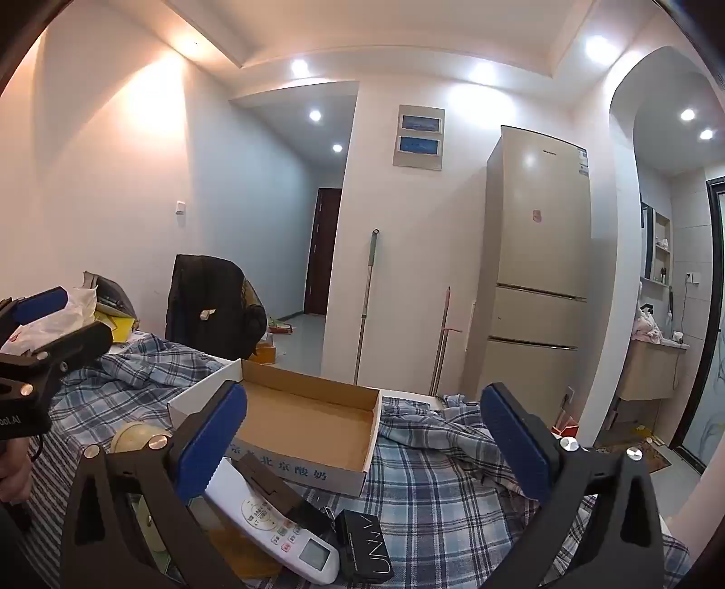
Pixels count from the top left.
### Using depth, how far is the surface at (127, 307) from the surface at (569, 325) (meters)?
The distance separating the surface at (127, 307) and the surface at (569, 325) is roughly 1.731 m.

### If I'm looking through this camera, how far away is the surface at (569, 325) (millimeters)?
The camera is separated from the surface at (569, 325) by 1093 mm.

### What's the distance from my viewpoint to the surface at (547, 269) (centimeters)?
The distance from the camera to the surface at (547, 269) is 109.4 cm.

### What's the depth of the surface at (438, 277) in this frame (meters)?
Along the camera's viewing axis, the surface at (438, 277) is 1.680 m out.

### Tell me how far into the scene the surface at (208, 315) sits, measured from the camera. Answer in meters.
In this image, the depth of the surface at (208, 315) is roughly 1.419 m.

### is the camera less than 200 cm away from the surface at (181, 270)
Yes

